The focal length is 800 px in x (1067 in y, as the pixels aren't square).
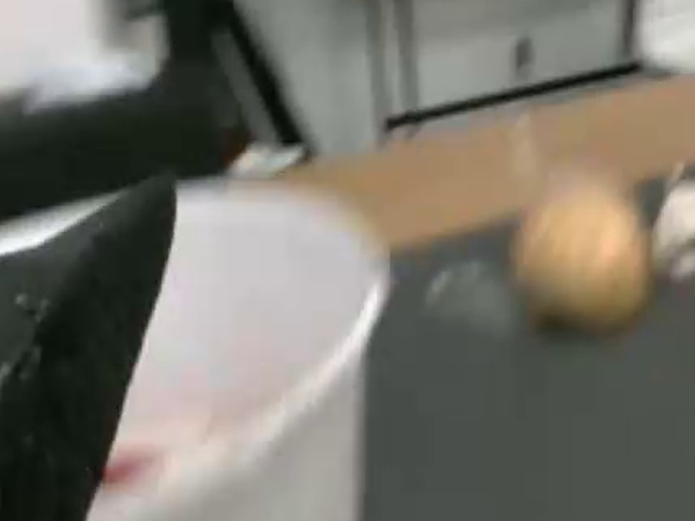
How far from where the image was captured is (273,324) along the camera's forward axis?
0.371 m

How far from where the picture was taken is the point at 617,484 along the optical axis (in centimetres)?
33.7

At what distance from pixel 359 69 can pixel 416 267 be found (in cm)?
252.8

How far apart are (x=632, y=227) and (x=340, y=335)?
205 mm

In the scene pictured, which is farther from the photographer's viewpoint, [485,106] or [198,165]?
[485,106]

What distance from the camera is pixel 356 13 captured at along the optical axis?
2.961 m

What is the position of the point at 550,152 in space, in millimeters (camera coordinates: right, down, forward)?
(191, -76, 725)

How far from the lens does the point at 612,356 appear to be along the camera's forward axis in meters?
0.420

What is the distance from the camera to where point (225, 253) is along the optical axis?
0.389m

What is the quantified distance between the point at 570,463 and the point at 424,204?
0.327 metres

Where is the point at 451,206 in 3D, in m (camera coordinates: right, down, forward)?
(0.086, -0.034, 0.646)

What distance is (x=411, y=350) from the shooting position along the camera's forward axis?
0.459 metres

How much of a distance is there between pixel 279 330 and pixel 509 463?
0.115m

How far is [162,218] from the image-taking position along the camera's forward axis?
125mm

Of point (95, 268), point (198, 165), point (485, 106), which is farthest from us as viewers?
point (485, 106)

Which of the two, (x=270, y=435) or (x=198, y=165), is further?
(x=198, y=165)

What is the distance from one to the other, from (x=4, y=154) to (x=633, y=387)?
0.479 m

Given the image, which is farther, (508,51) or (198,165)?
(508,51)

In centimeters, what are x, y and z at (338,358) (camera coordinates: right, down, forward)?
(-0.2, 2.3, 25.1)

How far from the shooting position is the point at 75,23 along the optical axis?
0.737 meters

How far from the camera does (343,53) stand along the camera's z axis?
2986mm

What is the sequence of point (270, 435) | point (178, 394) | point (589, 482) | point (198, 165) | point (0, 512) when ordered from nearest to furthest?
point (0, 512) → point (270, 435) → point (589, 482) → point (178, 394) → point (198, 165)

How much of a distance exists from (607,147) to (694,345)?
0.329 metres
